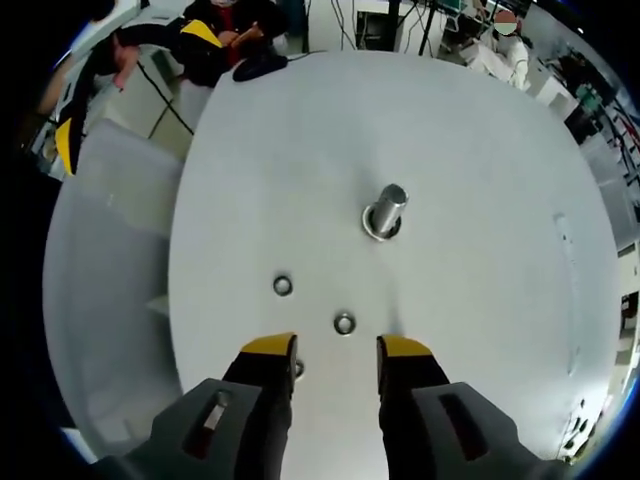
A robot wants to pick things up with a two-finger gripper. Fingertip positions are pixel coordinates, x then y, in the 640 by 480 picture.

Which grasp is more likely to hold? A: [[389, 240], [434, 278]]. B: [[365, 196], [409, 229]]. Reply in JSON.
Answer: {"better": "B", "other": "finger_hits_object"}

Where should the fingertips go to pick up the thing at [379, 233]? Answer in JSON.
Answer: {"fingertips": [[363, 201], [409, 225]]}

